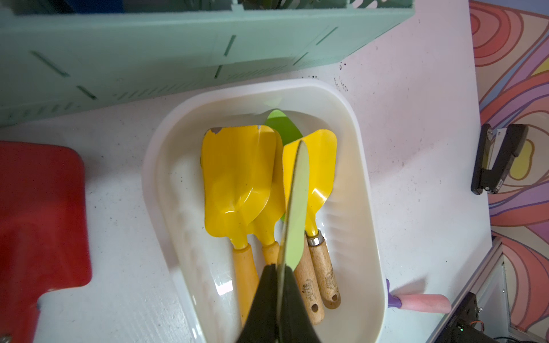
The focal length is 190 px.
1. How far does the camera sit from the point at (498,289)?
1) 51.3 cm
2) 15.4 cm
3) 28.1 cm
1)
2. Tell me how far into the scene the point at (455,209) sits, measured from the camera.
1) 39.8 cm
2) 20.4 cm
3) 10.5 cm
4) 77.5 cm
1)
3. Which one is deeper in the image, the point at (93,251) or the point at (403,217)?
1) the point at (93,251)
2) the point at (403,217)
2)
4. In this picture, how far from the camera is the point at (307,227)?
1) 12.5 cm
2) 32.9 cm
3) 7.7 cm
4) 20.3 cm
4)
